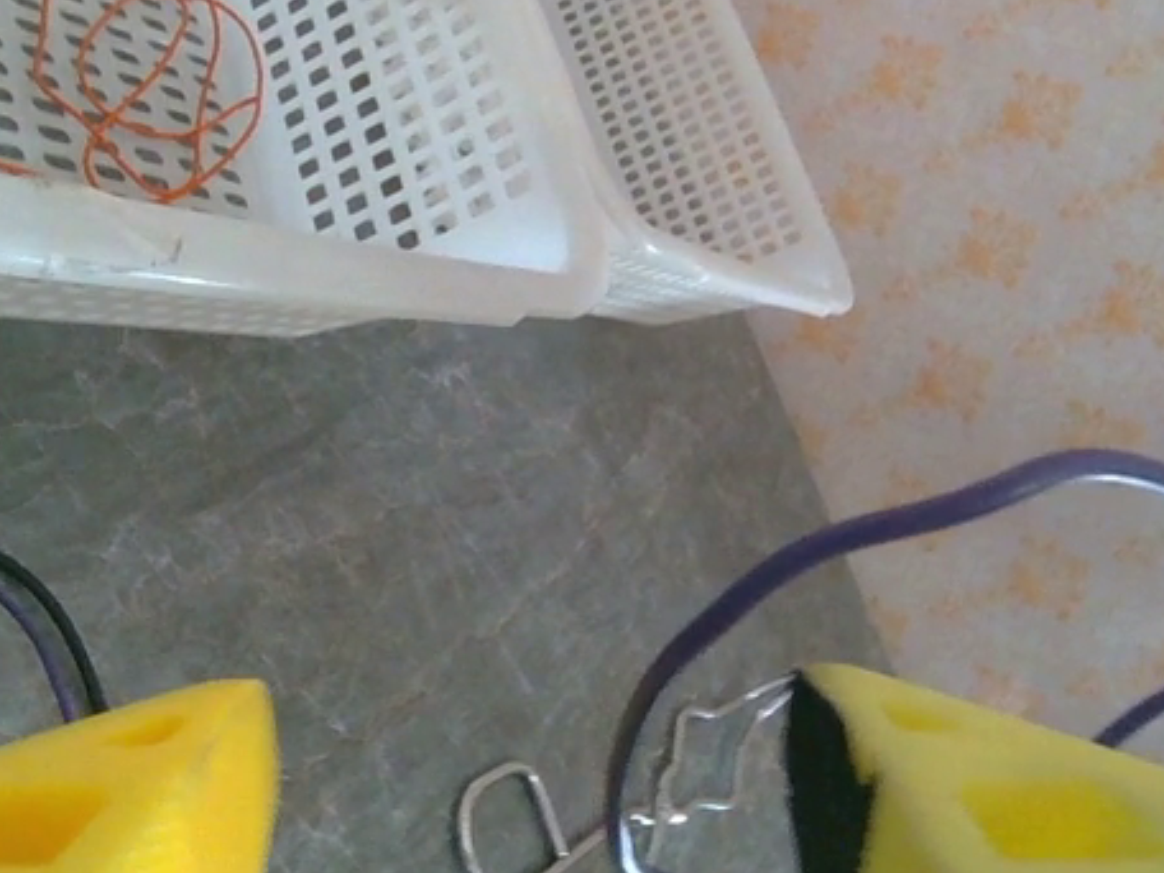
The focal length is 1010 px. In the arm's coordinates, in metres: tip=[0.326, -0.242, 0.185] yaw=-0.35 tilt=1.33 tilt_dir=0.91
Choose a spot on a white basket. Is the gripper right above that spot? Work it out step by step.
White basket: at (356, 220)
Where the gripper would land: left of the image
Offset right in the image ≈ 0.064 m
Offset up in the image ≈ 0.222 m
Image right, in the arm's axes = (cos(yaw), sin(yaw)) = (cos(-0.35), sin(-0.35)) = (0.939, -0.343)
Image up, in the arm's axes = (-sin(yaw), cos(yaw)) = (0.343, 0.939)
Move = offset right * image right + offset up * image up = 0.064 * (0.939, -0.343) + 0.222 * (0.343, 0.939) = (0.136, 0.187) m
Goal = tip + move = (0.326, -0.242) + (0.136, 0.187) = (0.462, -0.055) m
Length of the move = sqrt(0.136^2 + 0.187^2) = 0.231 m
Lined up (within 0.02 m)? 0.231 >= 0.02, so no
